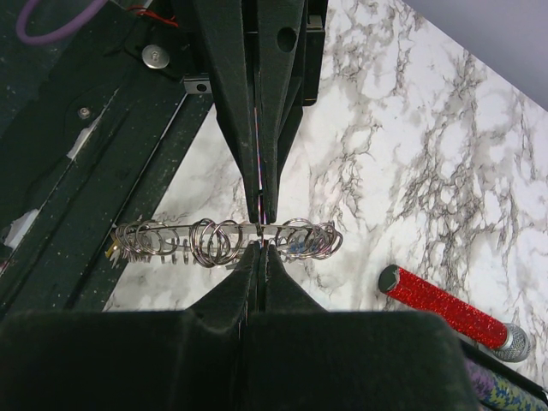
[request] At what distance from the camera does the spot at (416, 28) appear? Answer in cm. Reply in plain English.
[reply] It's about 55.7cm away.
[request] At what distance from the camera does the spot at (362, 32) appear? Answer in cm. Reply in plain English.
[reply] It's about 51.1cm away.
[request] At what distance from the camera does the spot at (265, 121) appear? Answer in cm. Reply in plain English.
[reply] It's about 14.6cm away.
[request] At what distance from the camera does the spot at (84, 115) appear? Answer in cm. Reply in plain English.
[reply] It's about 34.3cm away.
[request] At what distance from the camera does the spot at (500, 326) appear? Answer in cm. Reply in plain English.
[reply] It's about 43.7cm away.
